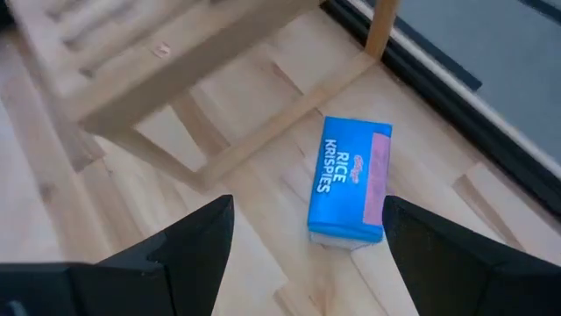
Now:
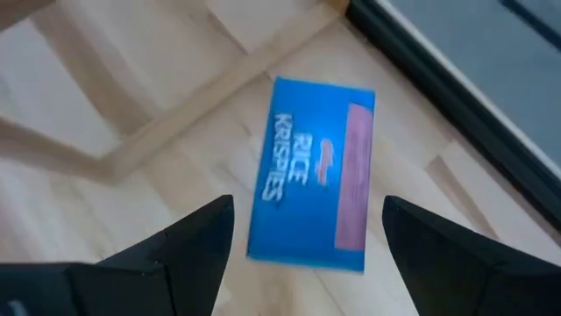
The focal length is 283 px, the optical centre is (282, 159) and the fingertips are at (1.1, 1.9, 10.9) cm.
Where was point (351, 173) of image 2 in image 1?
[374, 175]
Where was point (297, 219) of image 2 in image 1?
[337, 205]
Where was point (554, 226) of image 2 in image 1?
out of view
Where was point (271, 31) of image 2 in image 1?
[321, 76]
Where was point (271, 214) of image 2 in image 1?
[321, 201]
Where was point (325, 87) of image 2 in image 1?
[357, 122]
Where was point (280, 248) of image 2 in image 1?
[326, 222]
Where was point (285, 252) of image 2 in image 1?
[329, 225]
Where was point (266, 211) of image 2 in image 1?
[319, 198]
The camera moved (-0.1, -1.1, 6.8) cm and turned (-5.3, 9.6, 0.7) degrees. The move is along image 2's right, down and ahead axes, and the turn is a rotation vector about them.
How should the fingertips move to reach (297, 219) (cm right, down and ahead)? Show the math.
In image 1: (337, 205)
Lens distortion: small
With the camera's turn undone = (337, 205) rotated by (5.3, -9.6, -0.7) degrees = (289, 177)
Parallax in y = 177 - 219 = -42 px
Pixels from centre = 177 - 159 = 18 px
Depth = (focal length * move down - pixels from centre * move ahead) / parallax = (283 * (-1.1) - 18 * 6.8) / (-42) = (-311.3 - 122.4) / (-42) = -433.7 / (-42) = 10.3 cm
Right of the camera = (x - centre x) * depth / focal length = (297 - 282) * 10.3 / 283 = 0.5 cm
Down from the camera = (y - centre y) * depth / focal length = (219 - 159) * 10.3 / 283 = 2.2 cm
Offset = (right, down, depth) - fingertips = (0.5, 2.2, 10.3) - (1.1, 1.9, 10.9) = (-0.6, 0.3, -0.6) cm
Is that point where the fingertips would close? yes
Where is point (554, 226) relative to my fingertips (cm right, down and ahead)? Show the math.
In image 1: out of view, so can't triangulate
Depth ≈ 23.5 cm
Right of the camera ≈ 22.9 cm
Down from the camera ≈ 5.6 cm
Offset = (right, down, depth) - fingertips = (22.9, 5.6, 23.5) - (1.1, 1.9, 10.9) = (21.8, 3.7, 12.6) cm
Is that point where the fingertips would close? no
